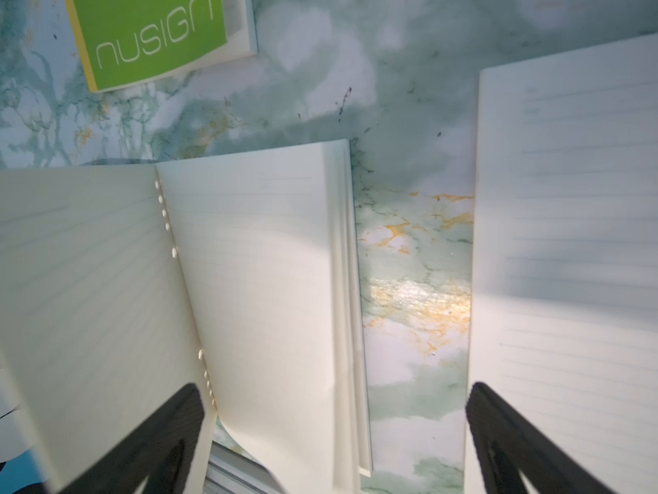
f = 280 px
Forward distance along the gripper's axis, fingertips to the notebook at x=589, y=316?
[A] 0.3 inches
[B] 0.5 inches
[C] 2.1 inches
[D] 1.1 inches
[D] 1.1 inches
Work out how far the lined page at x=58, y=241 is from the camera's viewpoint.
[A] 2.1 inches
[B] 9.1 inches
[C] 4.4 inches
[C] 4.4 inches
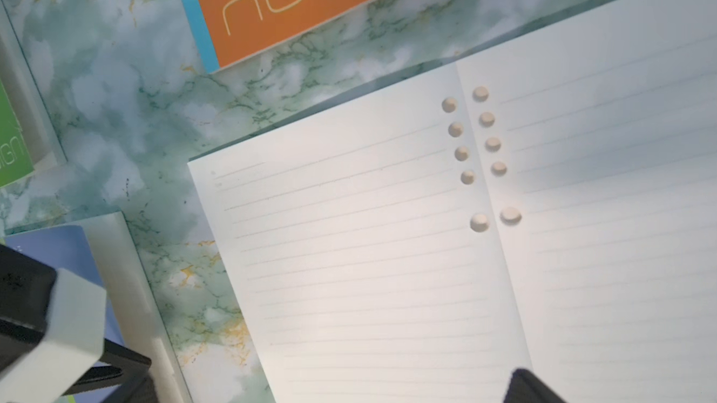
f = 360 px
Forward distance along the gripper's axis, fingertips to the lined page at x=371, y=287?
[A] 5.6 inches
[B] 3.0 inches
[B] 3.0 inches
